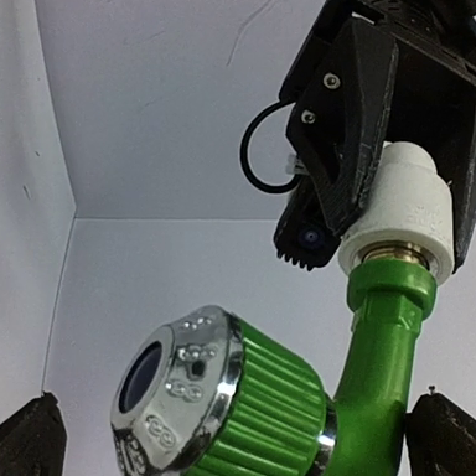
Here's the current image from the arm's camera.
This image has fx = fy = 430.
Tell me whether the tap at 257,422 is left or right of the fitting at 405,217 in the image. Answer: Left
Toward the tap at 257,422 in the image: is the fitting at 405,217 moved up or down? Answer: Down
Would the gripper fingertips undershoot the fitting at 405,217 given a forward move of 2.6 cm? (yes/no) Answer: Yes
